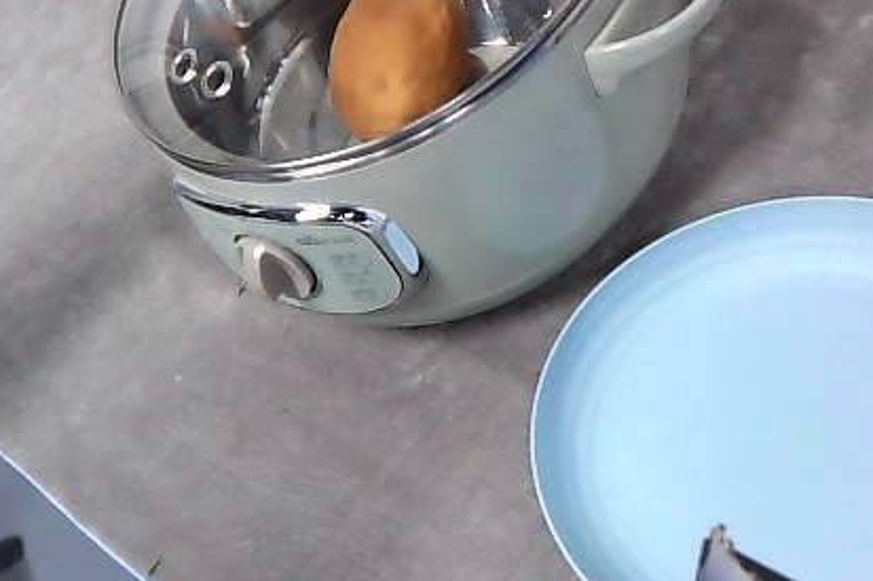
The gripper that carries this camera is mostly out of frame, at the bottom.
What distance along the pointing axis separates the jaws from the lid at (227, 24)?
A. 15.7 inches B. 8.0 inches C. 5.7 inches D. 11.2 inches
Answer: A. 15.7 inches
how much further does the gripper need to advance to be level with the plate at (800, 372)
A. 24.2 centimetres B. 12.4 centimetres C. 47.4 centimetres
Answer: A. 24.2 centimetres
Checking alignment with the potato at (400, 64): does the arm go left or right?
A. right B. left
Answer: A. right
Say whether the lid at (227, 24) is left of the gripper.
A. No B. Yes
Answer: B. Yes
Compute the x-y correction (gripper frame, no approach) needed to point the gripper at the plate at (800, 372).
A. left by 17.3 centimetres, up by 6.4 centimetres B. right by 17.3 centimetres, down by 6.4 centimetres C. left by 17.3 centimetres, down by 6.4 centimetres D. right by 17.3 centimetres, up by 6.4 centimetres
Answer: B. right by 17.3 centimetres, down by 6.4 centimetres
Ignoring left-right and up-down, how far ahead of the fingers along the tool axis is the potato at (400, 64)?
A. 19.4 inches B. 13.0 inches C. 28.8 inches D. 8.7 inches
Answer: B. 13.0 inches
